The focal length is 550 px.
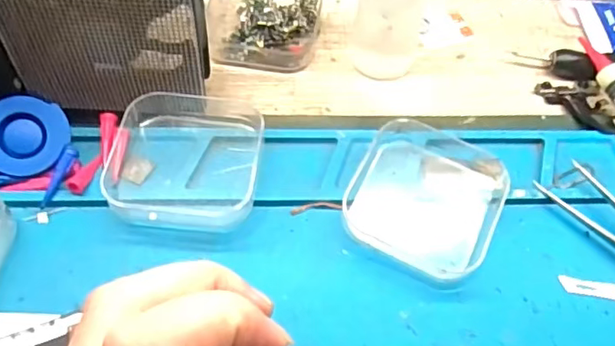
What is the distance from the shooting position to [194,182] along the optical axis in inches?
9.92

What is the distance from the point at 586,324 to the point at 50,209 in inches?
9.07

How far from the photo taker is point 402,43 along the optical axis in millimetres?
284

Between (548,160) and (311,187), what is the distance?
4.62 inches

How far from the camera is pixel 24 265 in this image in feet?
0.750

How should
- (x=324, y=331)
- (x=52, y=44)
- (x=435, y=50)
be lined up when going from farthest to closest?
1. (x=435, y=50)
2. (x=52, y=44)
3. (x=324, y=331)

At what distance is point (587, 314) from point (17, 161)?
251 mm

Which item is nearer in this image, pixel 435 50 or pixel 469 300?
pixel 469 300

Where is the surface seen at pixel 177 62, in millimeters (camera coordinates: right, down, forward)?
(-57, -49, 249)

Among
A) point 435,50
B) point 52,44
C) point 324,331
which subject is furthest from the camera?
point 435,50

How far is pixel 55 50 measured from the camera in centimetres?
24.2

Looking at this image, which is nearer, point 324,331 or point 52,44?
point 324,331

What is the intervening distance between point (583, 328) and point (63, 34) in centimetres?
24.6

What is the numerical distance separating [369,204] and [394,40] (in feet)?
0.291

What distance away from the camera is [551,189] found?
0.255 m

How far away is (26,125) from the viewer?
0.818ft

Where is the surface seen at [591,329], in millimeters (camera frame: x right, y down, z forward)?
(116, 64, 221)

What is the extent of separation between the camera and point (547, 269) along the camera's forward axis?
9.25 inches

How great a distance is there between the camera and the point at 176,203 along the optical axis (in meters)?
0.244

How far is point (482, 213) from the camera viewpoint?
0.799 ft

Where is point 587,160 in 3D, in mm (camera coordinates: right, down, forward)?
(138, -6, 267)

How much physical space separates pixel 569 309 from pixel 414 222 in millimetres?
73

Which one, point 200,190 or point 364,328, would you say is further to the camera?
point 200,190
